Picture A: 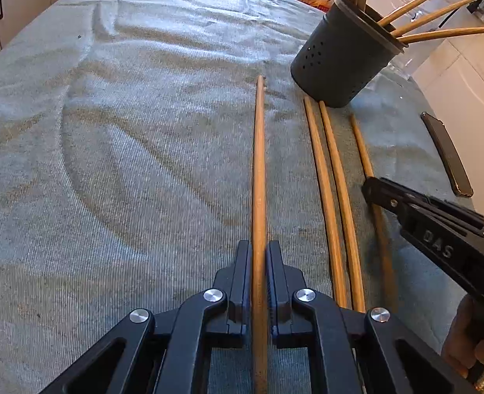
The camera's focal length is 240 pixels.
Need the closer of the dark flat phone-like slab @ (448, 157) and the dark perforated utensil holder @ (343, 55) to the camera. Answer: dark perforated utensil holder
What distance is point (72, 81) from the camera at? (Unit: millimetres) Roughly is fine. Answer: 136
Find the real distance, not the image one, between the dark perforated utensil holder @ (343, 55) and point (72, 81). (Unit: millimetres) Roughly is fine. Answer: 223
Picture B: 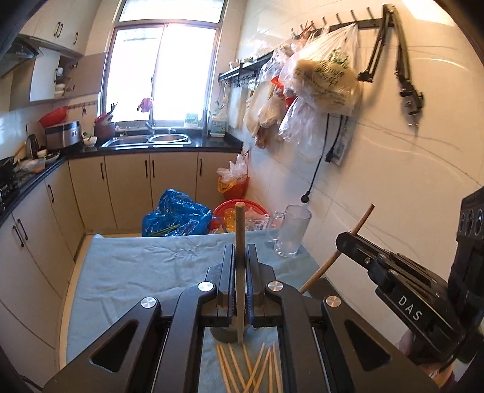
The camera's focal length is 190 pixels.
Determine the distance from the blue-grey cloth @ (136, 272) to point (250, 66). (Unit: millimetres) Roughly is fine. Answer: 1244
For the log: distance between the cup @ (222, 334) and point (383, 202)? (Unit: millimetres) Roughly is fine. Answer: 540
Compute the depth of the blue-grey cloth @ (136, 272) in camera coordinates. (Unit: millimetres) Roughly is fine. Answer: 405
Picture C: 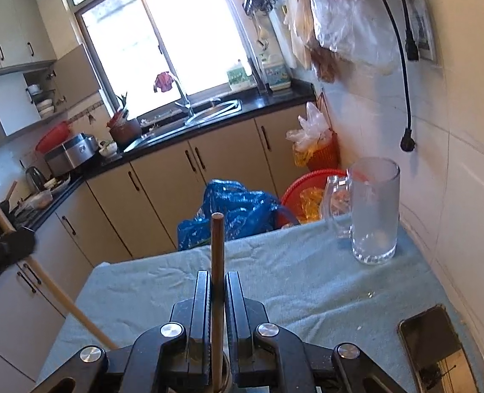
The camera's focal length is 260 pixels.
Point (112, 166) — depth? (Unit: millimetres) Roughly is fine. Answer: 1379
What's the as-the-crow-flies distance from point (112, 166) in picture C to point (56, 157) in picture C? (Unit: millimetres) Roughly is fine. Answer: 400
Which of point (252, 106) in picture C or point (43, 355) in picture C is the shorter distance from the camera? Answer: point (43, 355) in picture C
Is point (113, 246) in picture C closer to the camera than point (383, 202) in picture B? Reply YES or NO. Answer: NO
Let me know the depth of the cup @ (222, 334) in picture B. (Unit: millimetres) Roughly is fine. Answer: 278
